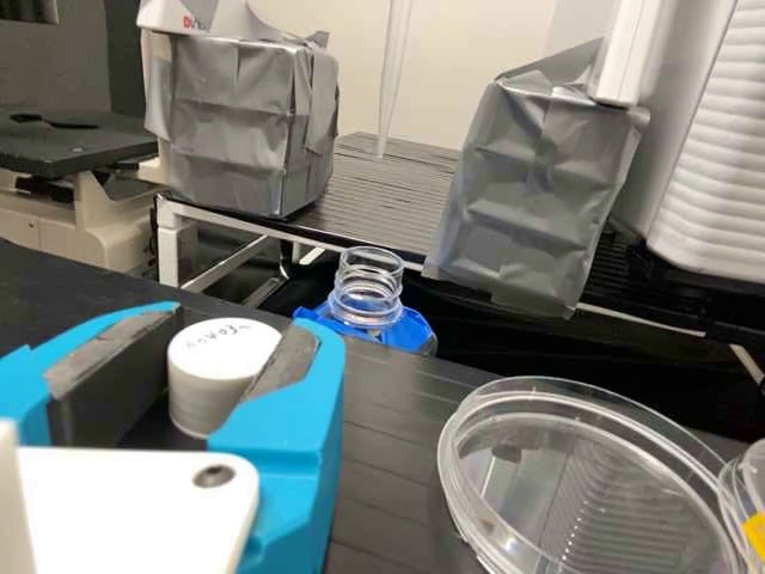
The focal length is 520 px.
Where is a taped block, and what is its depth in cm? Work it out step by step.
Pixel: (240, 120)
Opposite edges: (146, 108), (338, 108)
Size in the image = 338 - 146 = 192 px
True size ≈ 14.0 cm
Distance = focal length * true size / size in the image = 520 * 14.0 / 192 = 37.9 cm
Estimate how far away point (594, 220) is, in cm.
29.3
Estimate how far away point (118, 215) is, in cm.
42.7
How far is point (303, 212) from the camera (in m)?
0.405
